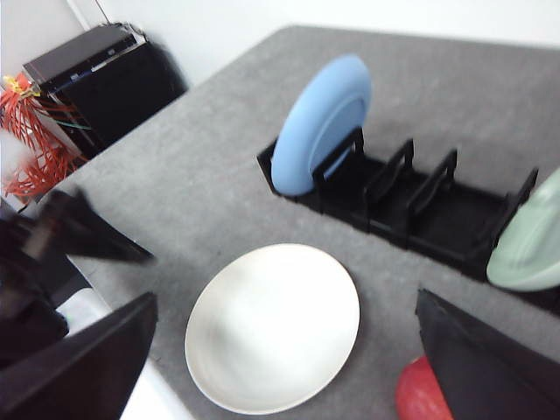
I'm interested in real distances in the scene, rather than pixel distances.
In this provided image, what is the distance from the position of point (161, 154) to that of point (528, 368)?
0.786 meters

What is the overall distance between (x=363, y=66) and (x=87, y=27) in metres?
1.960

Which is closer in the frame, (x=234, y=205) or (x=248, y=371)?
(x=248, y=371)

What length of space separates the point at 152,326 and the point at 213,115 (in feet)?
2.503

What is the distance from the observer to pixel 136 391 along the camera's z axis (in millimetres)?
456

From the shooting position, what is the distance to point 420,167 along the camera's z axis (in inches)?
22.13

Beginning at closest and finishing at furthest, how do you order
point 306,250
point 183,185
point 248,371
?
1. point 248,371
2. point 306,250
3. point 183,185

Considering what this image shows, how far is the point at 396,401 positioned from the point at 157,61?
5.395 feet

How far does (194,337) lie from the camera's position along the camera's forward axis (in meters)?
0.459

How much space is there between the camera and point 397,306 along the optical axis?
43.3cm

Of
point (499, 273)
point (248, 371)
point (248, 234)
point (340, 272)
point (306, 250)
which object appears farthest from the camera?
point (248, 234)

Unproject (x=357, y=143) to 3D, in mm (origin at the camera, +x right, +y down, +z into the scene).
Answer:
(99, -93, 564)

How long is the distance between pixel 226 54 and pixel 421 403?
1.290 metres

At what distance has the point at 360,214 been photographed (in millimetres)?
507

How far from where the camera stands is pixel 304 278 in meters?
0.484

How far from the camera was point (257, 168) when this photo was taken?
26.40 inches

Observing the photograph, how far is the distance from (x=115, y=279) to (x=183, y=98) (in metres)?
0.505

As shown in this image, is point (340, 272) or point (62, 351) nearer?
point (62, 351)

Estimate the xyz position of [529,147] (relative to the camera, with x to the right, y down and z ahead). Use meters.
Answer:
(0.321, -0.082, 0.527)

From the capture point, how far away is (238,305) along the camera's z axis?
1.601 feet

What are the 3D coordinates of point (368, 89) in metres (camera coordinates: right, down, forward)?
(0.104, -0.153, 0.510)

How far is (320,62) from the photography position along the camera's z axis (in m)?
0.858

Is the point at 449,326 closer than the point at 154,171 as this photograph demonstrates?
Yes
